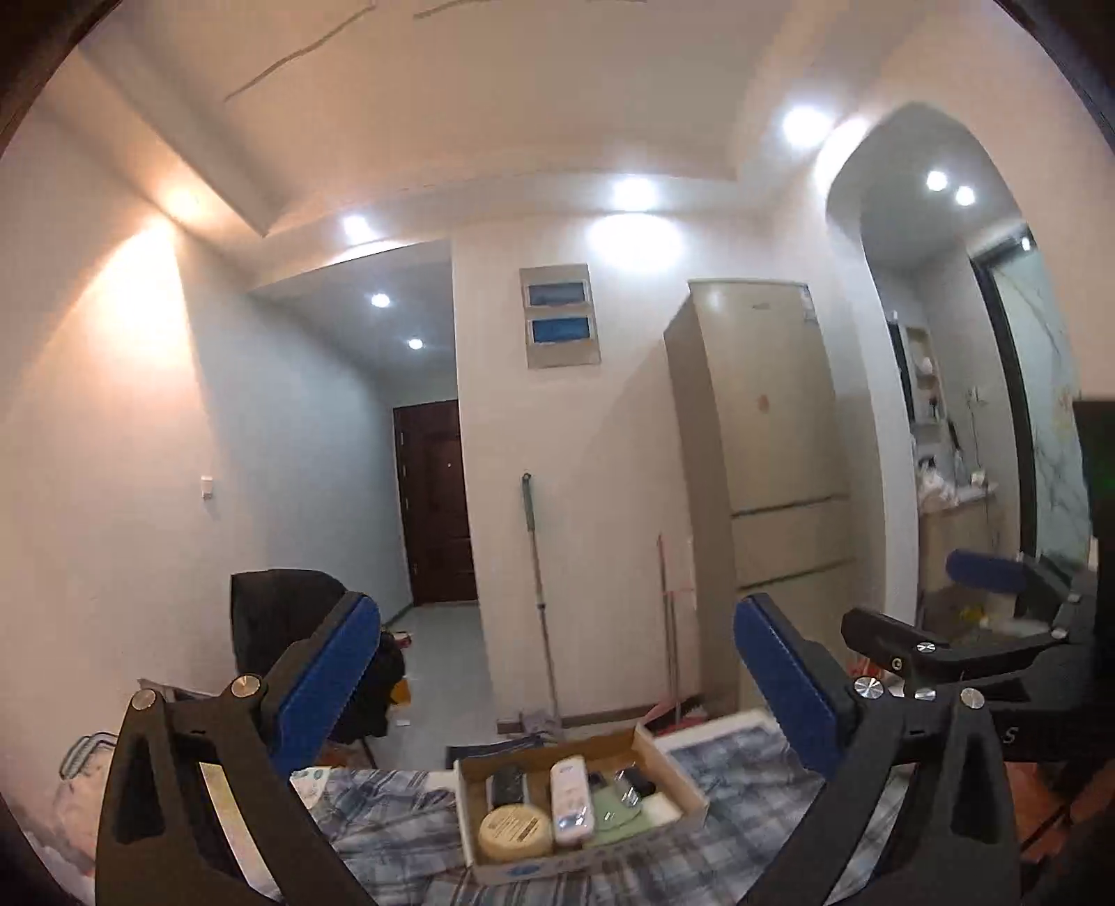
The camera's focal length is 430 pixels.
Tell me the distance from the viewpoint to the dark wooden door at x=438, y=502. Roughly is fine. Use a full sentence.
Seen from the camera, the dark wooden door at x=438, y=502 lies at a depth of 14 feet.
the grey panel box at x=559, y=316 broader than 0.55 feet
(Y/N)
Y
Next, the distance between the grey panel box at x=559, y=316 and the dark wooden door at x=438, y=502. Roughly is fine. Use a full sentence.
A string stretched from the grey panel box at x=559, y=316 to the dark wooden door at x=438, y=502 would measure 10 feet.
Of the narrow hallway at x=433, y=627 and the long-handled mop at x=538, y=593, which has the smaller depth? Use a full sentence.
Of the narrow hallway at x=433, y=627 and the long-handled mop at x=538, y=593, the shallower in depth is the long-handled mop.
